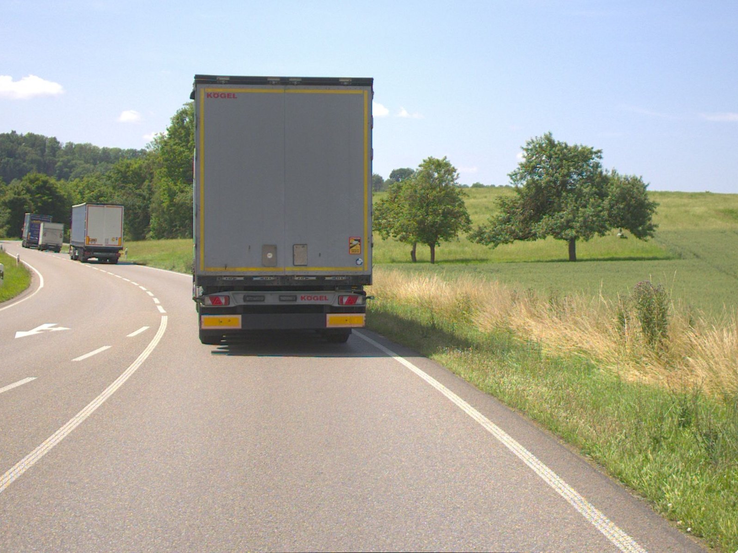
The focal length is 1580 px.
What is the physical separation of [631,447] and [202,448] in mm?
3238

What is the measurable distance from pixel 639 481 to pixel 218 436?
4086 millimetres

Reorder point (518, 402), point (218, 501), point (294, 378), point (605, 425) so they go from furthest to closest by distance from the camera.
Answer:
point (294, 378), point (518, 402), point (605, 425), point (218, 501)

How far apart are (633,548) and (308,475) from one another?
309 centimetres

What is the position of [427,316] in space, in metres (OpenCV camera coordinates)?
(1.18, 0.80, 31.79)

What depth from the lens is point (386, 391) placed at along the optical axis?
17019 mm

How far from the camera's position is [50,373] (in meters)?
19.0

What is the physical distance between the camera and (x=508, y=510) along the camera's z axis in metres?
9.31

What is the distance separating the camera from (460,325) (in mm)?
27665

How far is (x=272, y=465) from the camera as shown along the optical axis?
11.1 meters

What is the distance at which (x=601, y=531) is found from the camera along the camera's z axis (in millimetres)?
8534

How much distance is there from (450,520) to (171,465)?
9.51 ft

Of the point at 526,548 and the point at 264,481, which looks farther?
the point at 264,481

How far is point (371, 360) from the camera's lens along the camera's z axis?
21.7 metres

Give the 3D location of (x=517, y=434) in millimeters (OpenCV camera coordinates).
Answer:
(1230, 1297, 13054)

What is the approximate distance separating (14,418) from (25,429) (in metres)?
0.91

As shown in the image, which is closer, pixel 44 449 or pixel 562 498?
pixel 562 498

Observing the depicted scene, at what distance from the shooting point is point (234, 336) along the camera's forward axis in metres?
24.3

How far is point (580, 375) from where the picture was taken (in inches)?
699

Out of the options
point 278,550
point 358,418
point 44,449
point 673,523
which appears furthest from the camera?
point 358,418

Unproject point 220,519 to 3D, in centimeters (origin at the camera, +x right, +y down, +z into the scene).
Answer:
(-84, 138, 901)

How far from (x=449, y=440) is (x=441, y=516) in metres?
3.60

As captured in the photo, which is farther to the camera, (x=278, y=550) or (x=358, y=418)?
(x=358, y=418)
